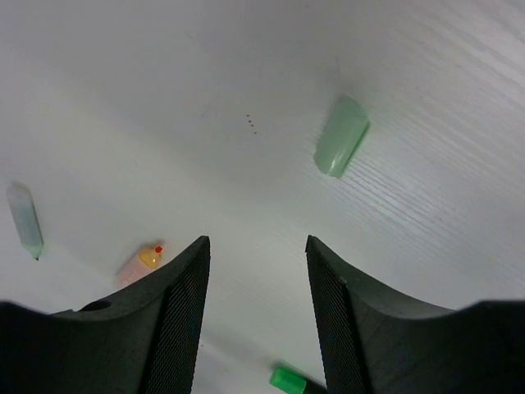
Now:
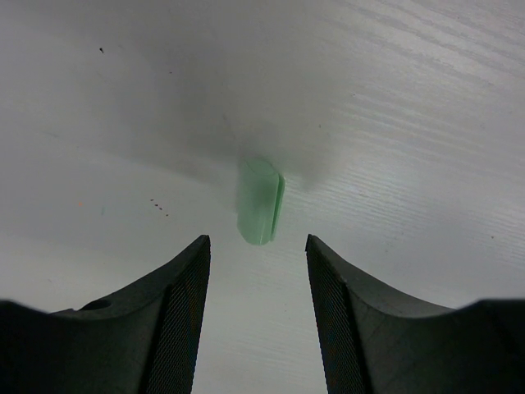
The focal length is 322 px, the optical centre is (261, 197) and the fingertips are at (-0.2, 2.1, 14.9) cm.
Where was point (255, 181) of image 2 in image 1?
[344, 121]
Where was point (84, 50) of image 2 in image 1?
out of view
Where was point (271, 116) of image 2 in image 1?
[380, 68]
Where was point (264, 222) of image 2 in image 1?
[340, 156]
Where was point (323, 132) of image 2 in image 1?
[418, 94]
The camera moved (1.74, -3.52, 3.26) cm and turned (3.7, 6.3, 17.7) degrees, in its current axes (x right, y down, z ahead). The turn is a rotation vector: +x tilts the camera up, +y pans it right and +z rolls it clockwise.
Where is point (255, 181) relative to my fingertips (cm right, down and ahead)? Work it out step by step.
Same point in image 1: (344, 121)
Lens distortion: small
With the camera's turn undone = (344, 121) rotated by (-3.7, -6.3, -17.7) degrees = (284, 128)
Shift in y = 128 - 181 = -53 px
Pixels from centre = 128 - 197 = -69 px
Depth = (focal length * move down - pixels from centre * move ahead) / shift = (322 * (-3.52) - (-69) * 3.26) / (-53) = (-1133.44 - (-224.94)) / (-53) = -908.5 / (-53) = 17.1 cm
Right of the camera = (x - centre x) * depth / focal length = (255 - 261) * 17.1 / 322 = -0.3 cm
Down from the camera = (y - centre y) * depth / focal length = (181 - 197) * 17.1 / 322 = -0.8 cm
Offset = (right, down, depth) - fingertips = (-0.3, -0.8, 17.1) - (-0.2, 2.1, 14.9) = (-0.1, -2.9, 2.2) cm
Between the fingers? no
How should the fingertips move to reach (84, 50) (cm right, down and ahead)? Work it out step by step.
Same point in image 1: out of view, so can't triangulate
Estimated depth: about 14.4 cm
Right of the camera: about -8.0 cm
Down from the camera: about -6.7 cm
Offset = (right, down, depth) - fingertips = (-8.0, -6.7, 14.4) - (-0.2, 2.1, 14.9) = (-7.8, -8.8, -0.5) cm
Between the fingers? no
